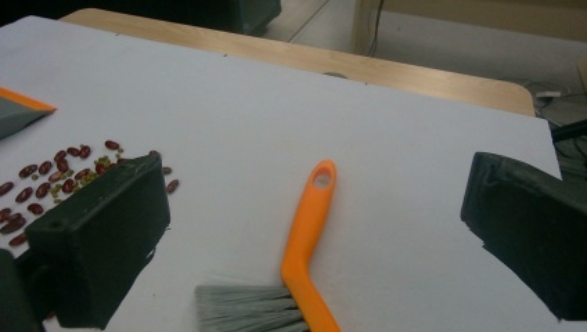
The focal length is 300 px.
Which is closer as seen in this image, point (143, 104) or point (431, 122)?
point (431, 122)

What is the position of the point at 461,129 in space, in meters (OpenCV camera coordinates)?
(0.177, -0.038, 0.315)

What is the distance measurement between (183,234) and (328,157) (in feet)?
0.483

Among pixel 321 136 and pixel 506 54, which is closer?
pixel 321 136

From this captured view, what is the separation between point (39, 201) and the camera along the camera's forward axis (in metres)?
0.262

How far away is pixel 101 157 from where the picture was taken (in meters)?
0.298

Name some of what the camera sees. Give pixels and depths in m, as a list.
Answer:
- beans [56,177]: 0.278 m
- brush [309,234]: 0.221 m

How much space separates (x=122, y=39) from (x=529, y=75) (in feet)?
5.940

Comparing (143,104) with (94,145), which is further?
(143,104)

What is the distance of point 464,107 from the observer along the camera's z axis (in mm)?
339

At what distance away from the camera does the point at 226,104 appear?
0.352 meters

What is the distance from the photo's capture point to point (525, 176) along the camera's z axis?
6.9cm

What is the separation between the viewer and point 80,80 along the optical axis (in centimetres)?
39.1

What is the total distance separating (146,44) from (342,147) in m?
0.354

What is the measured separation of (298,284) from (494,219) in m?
0.142

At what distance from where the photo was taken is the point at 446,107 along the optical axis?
34.0cm

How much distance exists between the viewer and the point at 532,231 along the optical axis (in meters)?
0.067

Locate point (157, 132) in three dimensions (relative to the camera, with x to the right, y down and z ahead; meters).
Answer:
(-0.145, -0.036, 0.322)
